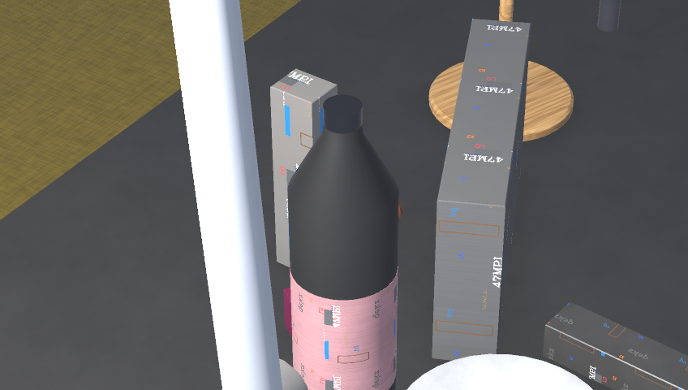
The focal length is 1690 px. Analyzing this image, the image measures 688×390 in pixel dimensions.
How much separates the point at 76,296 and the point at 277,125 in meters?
0.256

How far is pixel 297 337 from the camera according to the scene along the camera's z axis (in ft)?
4.584

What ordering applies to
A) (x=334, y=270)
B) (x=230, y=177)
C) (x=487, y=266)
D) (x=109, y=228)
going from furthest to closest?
(x=109, y=228) > (x=487, y=266) > (x=334, y=270) > (x=230, y=177)

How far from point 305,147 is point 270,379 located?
1.038ft

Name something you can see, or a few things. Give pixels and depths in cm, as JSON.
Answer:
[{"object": "bottle", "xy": [344, 257], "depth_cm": 131.8}]

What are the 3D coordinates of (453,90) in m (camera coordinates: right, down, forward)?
(0.120, -0.114, 1.849)

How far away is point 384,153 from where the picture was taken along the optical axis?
1.778m

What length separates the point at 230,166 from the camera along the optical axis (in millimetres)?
1151

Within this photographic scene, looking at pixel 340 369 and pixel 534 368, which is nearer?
pixel 340 369

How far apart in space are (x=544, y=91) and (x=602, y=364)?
453 mm

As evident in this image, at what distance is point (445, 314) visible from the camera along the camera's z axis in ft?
4.870

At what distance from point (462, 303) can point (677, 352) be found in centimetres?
19.0

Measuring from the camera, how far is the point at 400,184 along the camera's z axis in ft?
5.684

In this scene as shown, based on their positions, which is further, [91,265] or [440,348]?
[91,265]

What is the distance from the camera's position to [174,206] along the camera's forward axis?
1.705 meters

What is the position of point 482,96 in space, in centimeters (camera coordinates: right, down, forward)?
(12.6, -9.0, 154.1)

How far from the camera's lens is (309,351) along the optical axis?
4.558ft

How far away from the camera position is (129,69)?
3.073 metres
